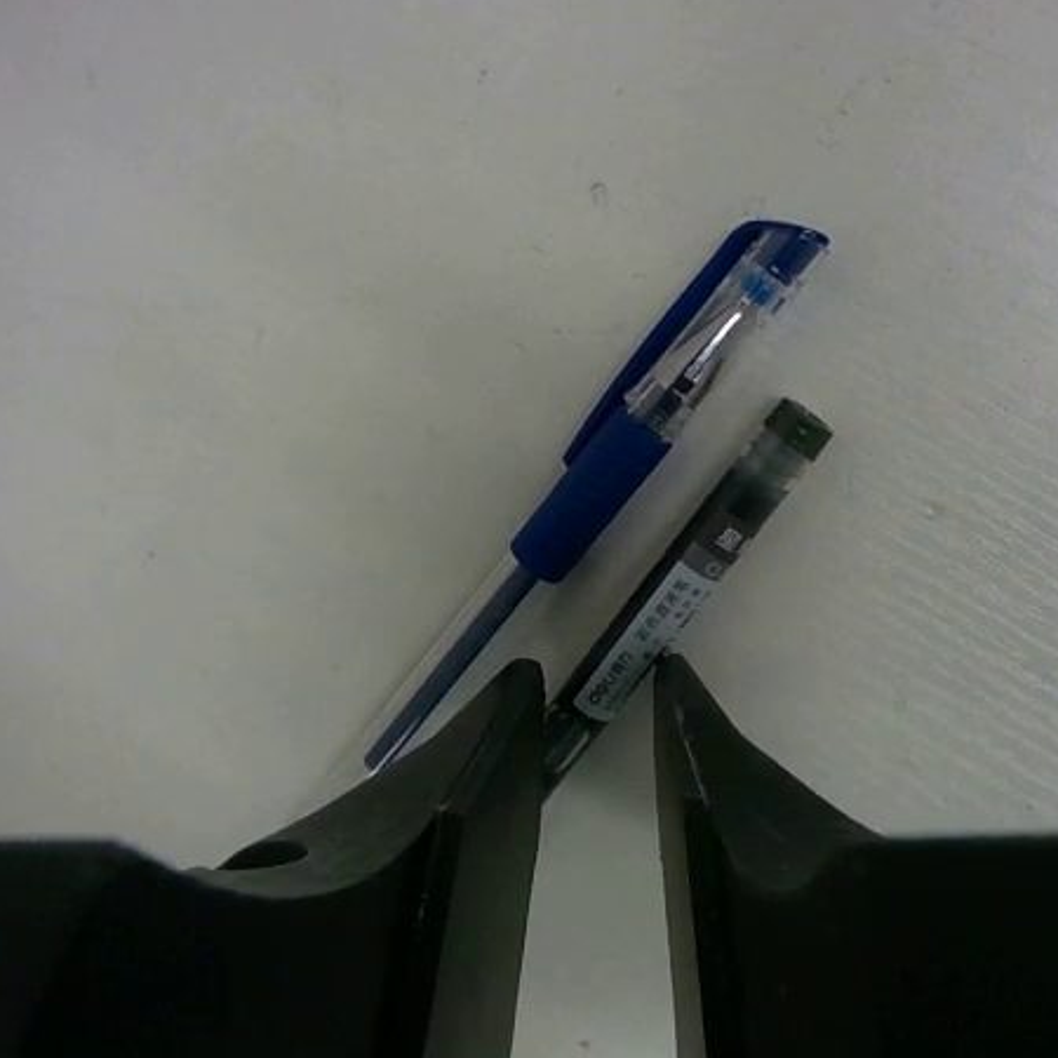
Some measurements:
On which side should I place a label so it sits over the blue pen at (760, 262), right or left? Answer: right
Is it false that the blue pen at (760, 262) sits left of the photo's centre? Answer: yes
